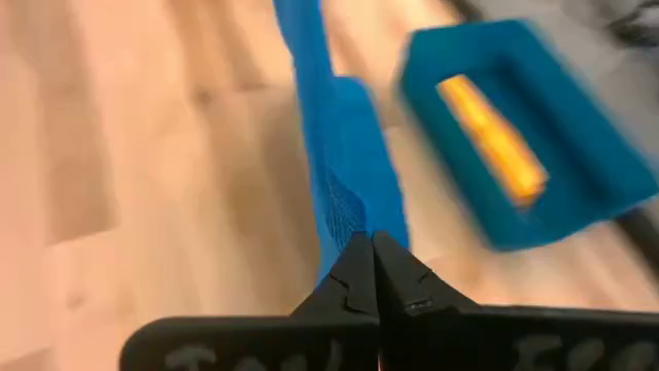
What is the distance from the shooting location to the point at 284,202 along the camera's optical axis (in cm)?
29.9

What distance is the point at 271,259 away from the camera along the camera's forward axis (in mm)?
275

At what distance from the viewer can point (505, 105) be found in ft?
1.367

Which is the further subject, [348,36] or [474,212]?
[348,36]

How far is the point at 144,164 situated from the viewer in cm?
28.8

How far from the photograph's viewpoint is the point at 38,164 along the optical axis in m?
0.272

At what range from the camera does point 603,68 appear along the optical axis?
77.03 inches

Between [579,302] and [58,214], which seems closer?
[58,214]

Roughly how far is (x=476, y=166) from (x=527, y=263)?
0.359ft

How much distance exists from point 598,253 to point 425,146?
0.710 ft

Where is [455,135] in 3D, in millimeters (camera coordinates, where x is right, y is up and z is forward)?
(129, 52, 335)

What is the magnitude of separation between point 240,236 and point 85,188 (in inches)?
5.15

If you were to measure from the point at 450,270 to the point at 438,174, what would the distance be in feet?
0.330

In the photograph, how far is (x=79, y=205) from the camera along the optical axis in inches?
10.29

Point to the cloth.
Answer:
(345, 196)

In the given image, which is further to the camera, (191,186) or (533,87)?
(533,87)

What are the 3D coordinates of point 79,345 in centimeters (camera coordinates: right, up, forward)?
(-16.7, -10.7, 22.2)

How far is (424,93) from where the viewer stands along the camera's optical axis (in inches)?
14.24
